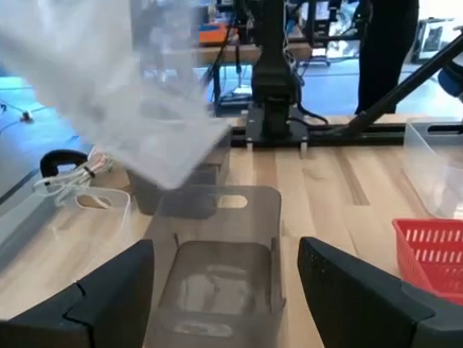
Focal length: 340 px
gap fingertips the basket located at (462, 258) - 15.7 in
